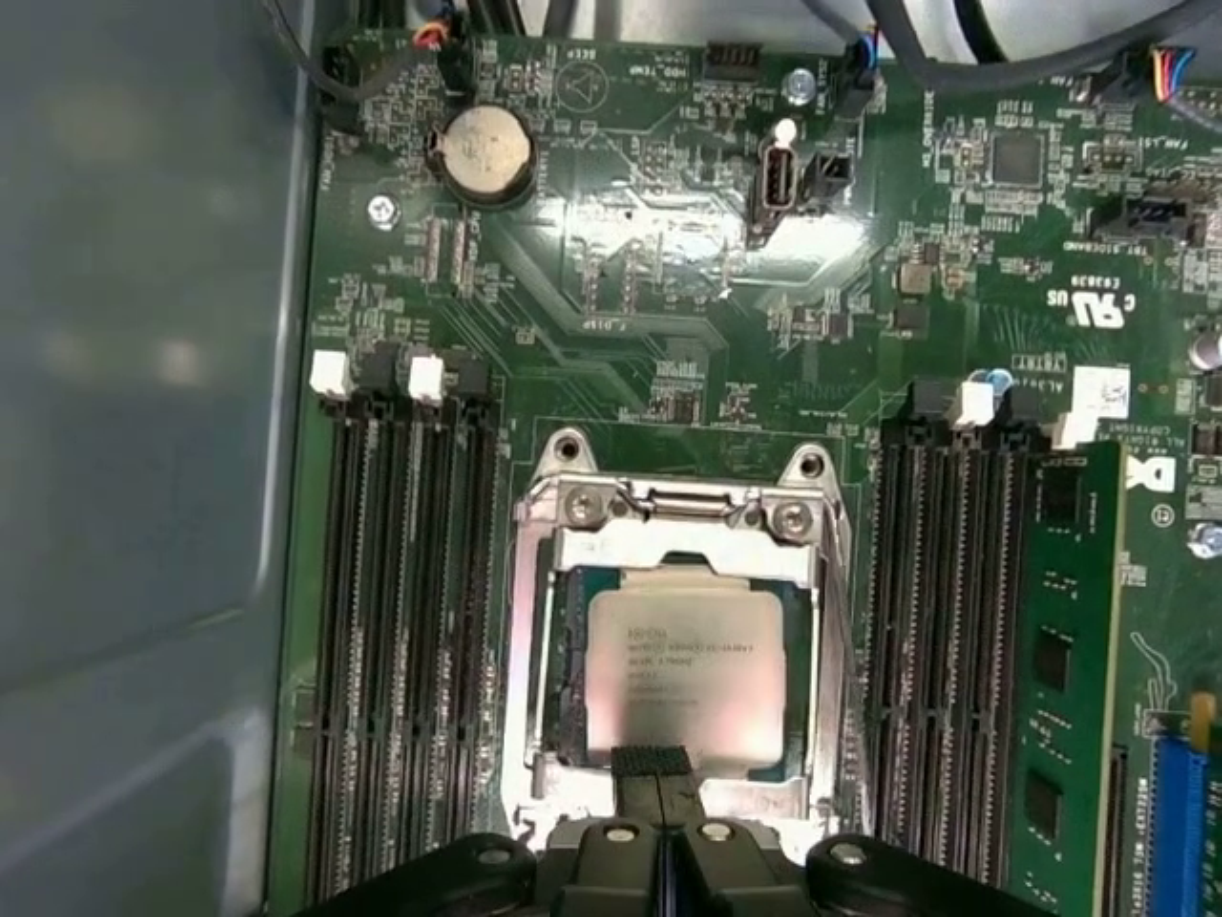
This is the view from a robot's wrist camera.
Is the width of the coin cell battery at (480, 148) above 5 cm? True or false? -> false
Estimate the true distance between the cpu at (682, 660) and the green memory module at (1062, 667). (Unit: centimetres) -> The distance is about 7.6 cm.
